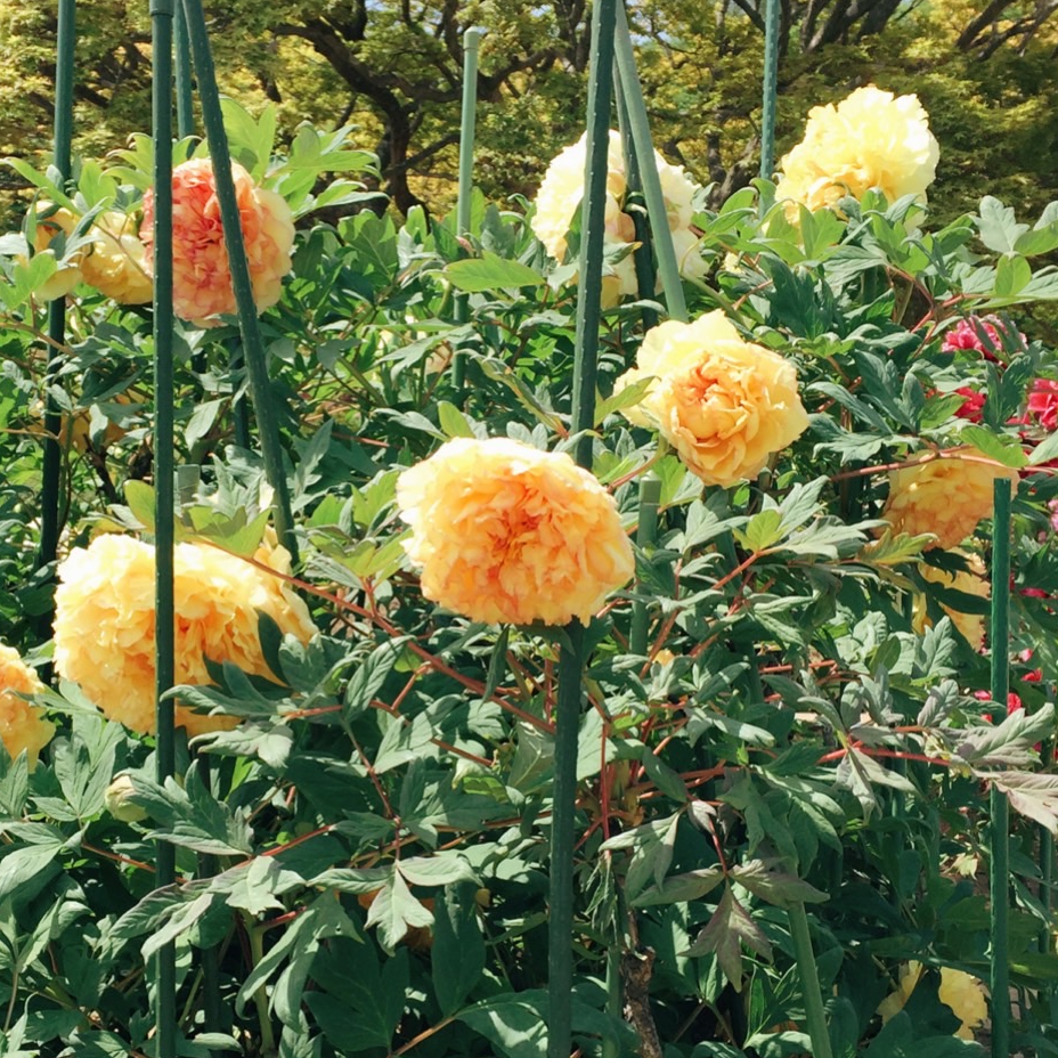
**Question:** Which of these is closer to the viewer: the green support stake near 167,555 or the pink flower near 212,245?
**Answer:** The green support stake

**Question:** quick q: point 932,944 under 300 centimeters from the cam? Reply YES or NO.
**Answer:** YES

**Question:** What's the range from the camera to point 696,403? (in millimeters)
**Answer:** 1726 millimeters

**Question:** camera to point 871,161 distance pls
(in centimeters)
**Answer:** 225.9 centimeters

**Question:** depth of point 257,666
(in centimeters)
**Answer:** 170.3 centimeters

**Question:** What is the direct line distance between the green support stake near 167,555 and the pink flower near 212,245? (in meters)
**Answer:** 0.351 meters

